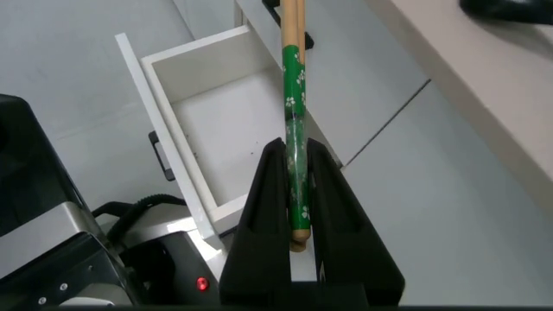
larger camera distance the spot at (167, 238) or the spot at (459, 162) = the spot at (167, 238)
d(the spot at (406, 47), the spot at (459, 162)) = 10 centimetres
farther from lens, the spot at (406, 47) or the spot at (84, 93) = the spot at (84, 93)
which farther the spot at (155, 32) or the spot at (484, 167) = the spot at (155, 32)
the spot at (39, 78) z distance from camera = 108 centimetres
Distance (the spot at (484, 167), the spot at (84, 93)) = 124 centimetres
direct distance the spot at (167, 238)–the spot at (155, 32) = 87 centimetres
